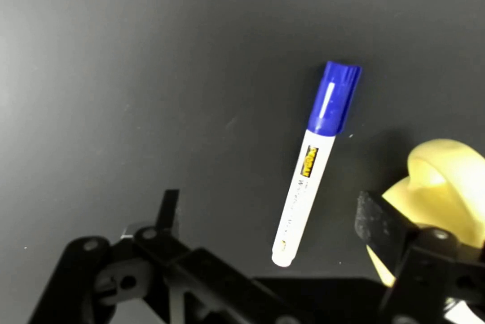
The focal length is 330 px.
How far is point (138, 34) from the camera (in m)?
0.176
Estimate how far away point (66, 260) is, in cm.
9.9
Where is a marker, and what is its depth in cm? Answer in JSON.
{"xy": [342, 74], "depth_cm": 16.4}
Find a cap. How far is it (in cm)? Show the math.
Location: (328, 117)
Opposite edges: (322, 135), (344, 64)
Size in the image = sqrt((344 - 322)^2 + (135 - 64)^2) = 74 px
Actual size ≈ 3.7 cm
Distance = focal length * actual size / size in the image = 330 * 3.7 / 74 = 16.5 cm
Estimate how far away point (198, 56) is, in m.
0.178
